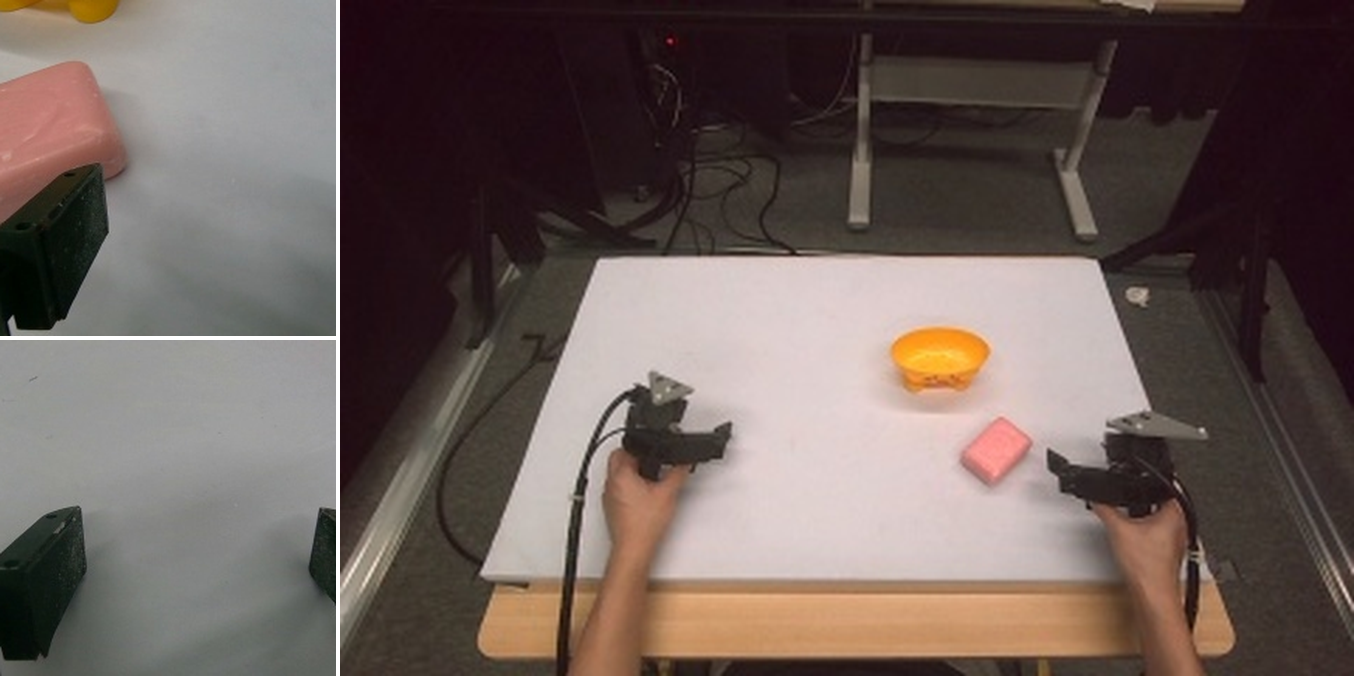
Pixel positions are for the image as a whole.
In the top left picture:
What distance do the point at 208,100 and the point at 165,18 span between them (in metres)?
0.073

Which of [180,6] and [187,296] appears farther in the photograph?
[180,6]

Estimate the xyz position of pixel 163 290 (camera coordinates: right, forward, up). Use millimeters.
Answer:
(-1, 118, -44)

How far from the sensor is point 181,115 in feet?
0.519

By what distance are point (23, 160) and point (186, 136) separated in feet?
0.222

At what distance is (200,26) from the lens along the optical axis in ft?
0.628

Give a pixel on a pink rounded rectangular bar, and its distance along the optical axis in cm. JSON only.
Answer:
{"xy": [9, 166], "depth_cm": 12.1}

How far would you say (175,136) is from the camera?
6.00 inches

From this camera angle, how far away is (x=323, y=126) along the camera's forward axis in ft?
0.472

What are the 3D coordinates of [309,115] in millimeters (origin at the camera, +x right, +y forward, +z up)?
(67, 148, 25)

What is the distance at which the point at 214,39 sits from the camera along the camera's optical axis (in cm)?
18.4

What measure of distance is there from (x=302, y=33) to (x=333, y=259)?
0.422 ft

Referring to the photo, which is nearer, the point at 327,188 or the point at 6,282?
the point at 6,282

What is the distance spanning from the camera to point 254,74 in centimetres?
16.6

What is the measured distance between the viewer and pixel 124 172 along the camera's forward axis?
0.146 m

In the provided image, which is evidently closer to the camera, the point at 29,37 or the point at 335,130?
the point at 335,130

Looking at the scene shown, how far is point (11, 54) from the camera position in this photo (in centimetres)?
20.0
